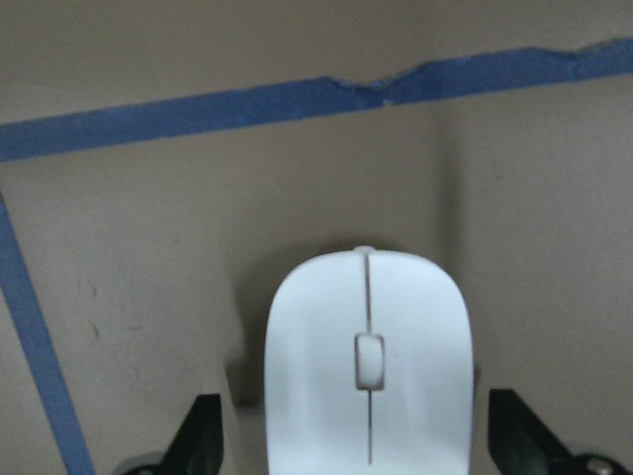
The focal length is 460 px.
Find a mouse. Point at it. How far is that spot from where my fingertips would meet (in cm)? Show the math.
Where the fingertips would meet: pixel (352, 404), depth: about 16.0 cm
Mouse: pixel (368, 355), depth: about 12.1 cm
Ahead = object depth - fingertip depth = 12.1 - 16.0 = -3.9 cm
Right of the fingertips: about 0.1 cm
Down from the fingertips: about -2.7 cm
Straight-line distance = sqrt(ahead^2 + right^2 + down^2) = sqrt((-3.9)^2 + 0.1^2 + (-2.7)^2) = 4.7 cm
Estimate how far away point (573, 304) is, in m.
0.141
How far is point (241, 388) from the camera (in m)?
0.151
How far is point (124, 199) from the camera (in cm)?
13.2
